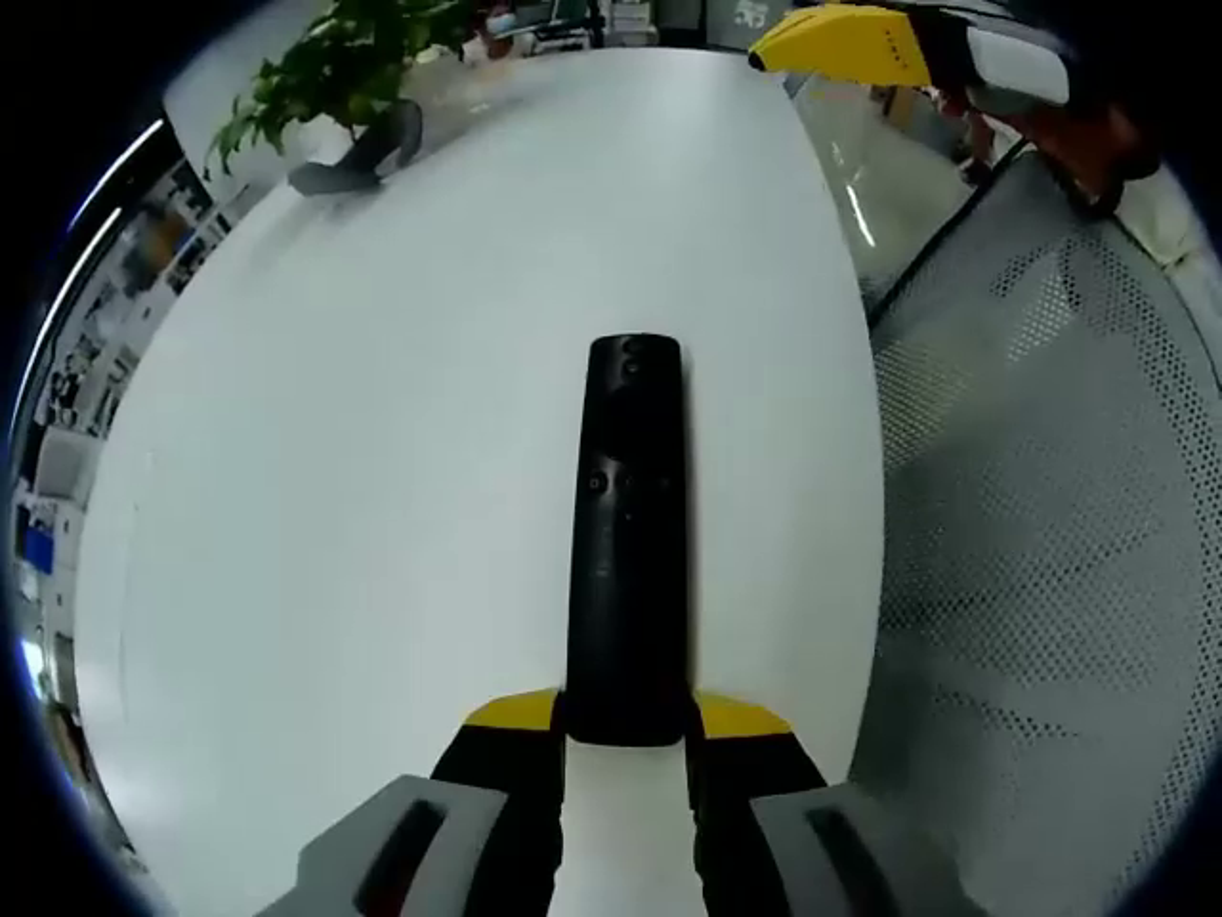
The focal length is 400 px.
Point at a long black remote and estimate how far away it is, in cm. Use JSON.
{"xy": [625, 682], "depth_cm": 10.7}
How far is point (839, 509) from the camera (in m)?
0.141
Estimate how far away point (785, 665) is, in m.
0.122
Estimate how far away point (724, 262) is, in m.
0.190
